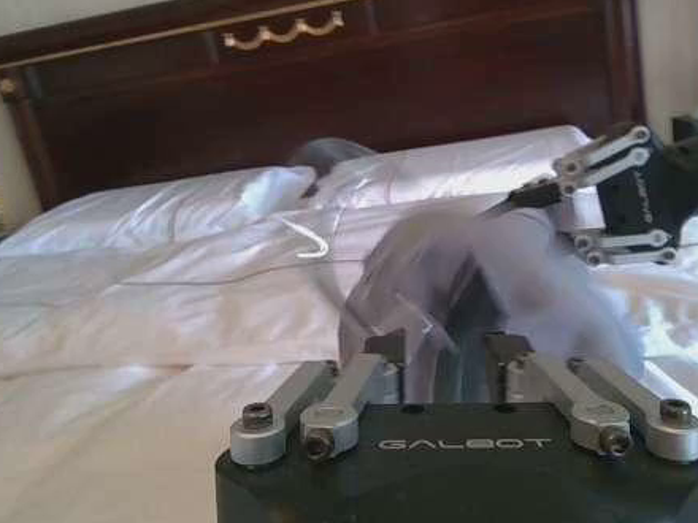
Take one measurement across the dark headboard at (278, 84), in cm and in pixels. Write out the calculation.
Physical span ≈ 189.8 cm
Endpoints: (19, 135), (634, 15)
Span in the image = √((634 − 19)² + (135 − 15)²) = 627 px
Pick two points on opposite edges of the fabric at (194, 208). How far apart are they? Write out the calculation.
Physical span ≈ 79.4 cm
Endpoints: (9, 237), (302, 192)
Span in the image = √((302 − 9)² + (237 − 192)²) = 296 px
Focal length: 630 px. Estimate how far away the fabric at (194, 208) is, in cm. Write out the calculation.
Depth = focal length × physical span / span in the image = 630 × 79.4 / 296 = 169.0 cm
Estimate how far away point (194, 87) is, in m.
1.881
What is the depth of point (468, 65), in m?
1.734
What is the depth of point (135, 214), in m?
1.645
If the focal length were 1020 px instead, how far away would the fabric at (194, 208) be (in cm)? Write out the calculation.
Depth = focal length × physical span / span in the image = 1020 × 79.4 / 296 = 273.6 cm
